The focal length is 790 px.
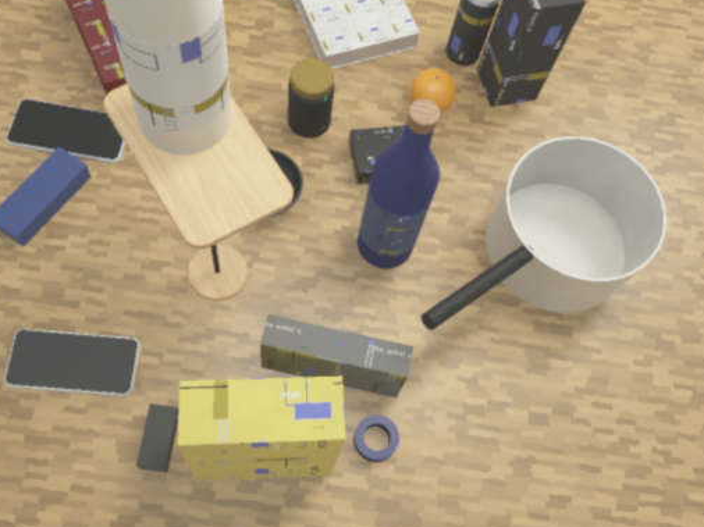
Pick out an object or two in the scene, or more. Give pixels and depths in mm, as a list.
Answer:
- bottle (401, 191): 864 mm
- jar (310, 98): 1025 mm
- can (473, 20): 1095 mm

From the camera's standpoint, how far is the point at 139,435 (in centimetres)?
92.5

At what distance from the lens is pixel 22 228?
0.99m

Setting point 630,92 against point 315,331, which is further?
point 630,92

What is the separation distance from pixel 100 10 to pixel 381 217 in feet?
1.67

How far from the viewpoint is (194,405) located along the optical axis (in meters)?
0.74

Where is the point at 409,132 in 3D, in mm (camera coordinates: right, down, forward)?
(58, -132, 801)

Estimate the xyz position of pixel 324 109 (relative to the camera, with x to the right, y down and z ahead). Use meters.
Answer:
(-0.036, -0.205, 1.054)

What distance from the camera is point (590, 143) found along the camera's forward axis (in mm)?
1022

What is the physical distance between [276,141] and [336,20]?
20.8 cm

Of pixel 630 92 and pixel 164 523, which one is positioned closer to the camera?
pixel 164 523

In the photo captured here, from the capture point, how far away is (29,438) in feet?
3.00

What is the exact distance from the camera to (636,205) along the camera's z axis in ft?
3.42

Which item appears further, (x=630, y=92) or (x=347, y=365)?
(x=630, y=92)

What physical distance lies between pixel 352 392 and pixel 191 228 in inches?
13.98

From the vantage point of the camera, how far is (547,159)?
1.05 metres

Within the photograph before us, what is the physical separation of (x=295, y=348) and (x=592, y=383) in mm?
389

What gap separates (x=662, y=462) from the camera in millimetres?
970
